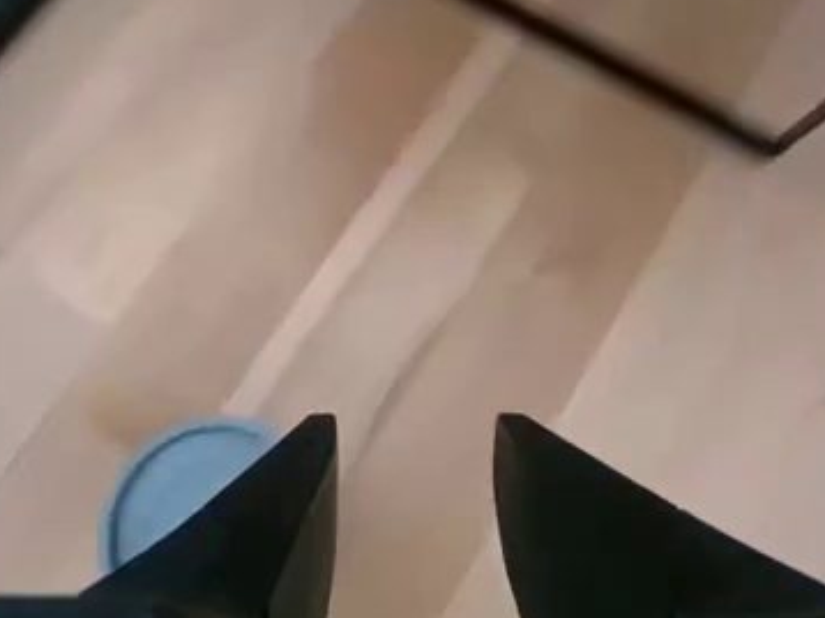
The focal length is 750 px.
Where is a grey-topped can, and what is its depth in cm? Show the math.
Pixel: (187, 485)
Endpoints: (102, 539), (243, 421)
Size in the image = √((243 - 102)² + (539 - 421)²) = 184 px
True size ≈ 5.3 cm
Depth = focal length · true size / size in the image = 750 · 5.3 / 184 = 21.6 cm
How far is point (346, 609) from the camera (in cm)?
22.8
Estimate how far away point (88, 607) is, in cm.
3.6
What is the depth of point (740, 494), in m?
0.238
